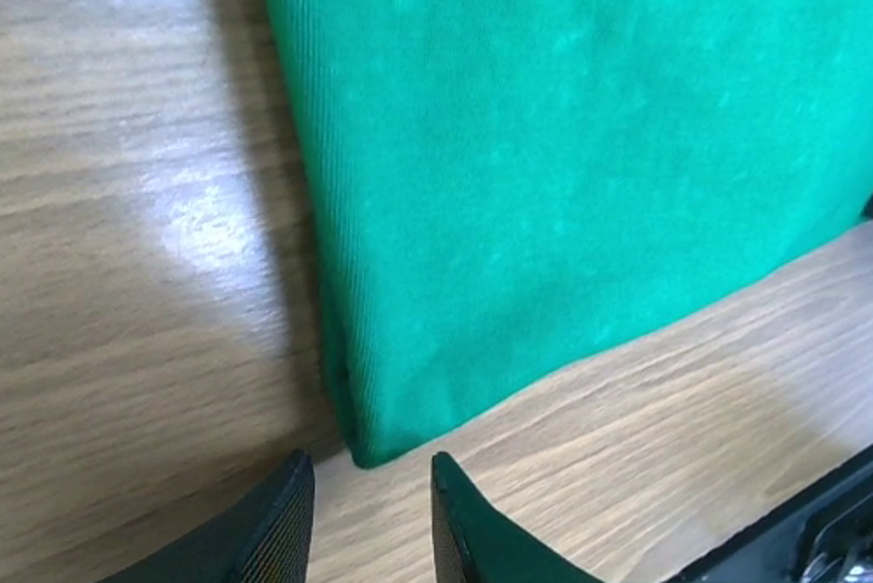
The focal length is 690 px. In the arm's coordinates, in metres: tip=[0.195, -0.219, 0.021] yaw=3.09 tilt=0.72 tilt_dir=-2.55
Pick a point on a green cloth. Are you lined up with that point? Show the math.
Green cloth: at (564, 147)
Where the gripper would land if lowered vertically: (367, 465)
Offset right in the picture ≈ 0.046 m
Offset up in the picture ≈ 0.062 m
Picture right, in the arm's axes = (cos(yaw), sin(yaw)) = (cos(3.09), sin(3.09)) = (-0.999, 0.052)
Picture up, in the arm's axes = (-sin(yaw), cos(yaw)) = (-0.052, -0.999)
Move = offset right × picture right + offset up × picture up = 0.046 × (-0.999, 0.052) + 0.062 × (-0.052, -0.999) = (-0.049, -0.060) m
New position = tip + move = (0.195, -0.219) + (-0.049, -0.060) = (0.146, -0.279) m
Length of the move = √((-0.049)² + (-0.060)²) = 0.077 m
Lined up (within 0.02 m)? 0.077 ≥ 0.02, so no
